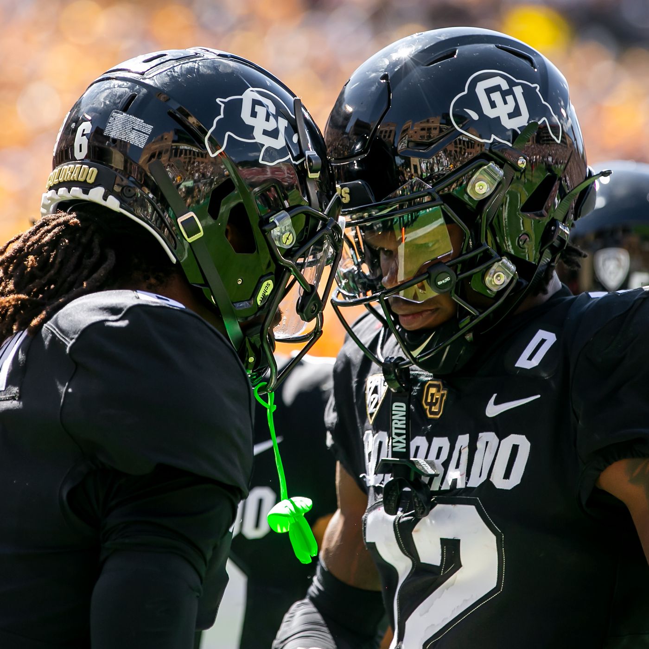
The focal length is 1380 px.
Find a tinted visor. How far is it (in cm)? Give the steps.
Location: (402, 238)
Opposite edges: (402, 297), (404, 186)
Apparent span = √((404 − 402)² + (297 − 186)²) = 111 px
Real span ≈ 10.4 cm
Distance from the camera = focal length × real span ÷ apparent span = 1380 × 10.4 ÷ 111 = 129.3 cm
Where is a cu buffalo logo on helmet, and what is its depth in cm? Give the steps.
Location: (501, 108)
Opposite edges: (450, 104), (556, 114)
Apparent span = √((556 − 450)² + (114 − 104)²) = 106 px
Real span ≈ 10.0 cm
Distance from the camera = focal length × real span ÷ apparent span = 1380 × 10.0 ÷ 106 = 130.2 cm
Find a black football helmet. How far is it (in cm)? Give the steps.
Location: (455, 175)
Opposite edges: (429, 370), (478, 30)
Apparent span = √((478 − 429)² + (370 − 30)²) = 344 px
Real span ≈ 32.5 cm
Distance from the camera = focal length × real span ÷ apparent span = 1380 × 32.5 ÷ 344 = 130.4 cm
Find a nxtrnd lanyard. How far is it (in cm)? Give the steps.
Location: (402, 448)
Opposite edges: (394, 358), (417, 517)
Apparent span = √((417 − 394)² + (517 − 358)²) = 161 px
Real span ≈ 14.8 cm
Distance from the camera = focal length × real span ÷ apparent span = 1380 × 14.8 ÷ 161 = 126.9 cm
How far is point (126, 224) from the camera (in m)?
1.13
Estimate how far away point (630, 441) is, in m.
1.13
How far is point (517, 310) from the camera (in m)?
1.31
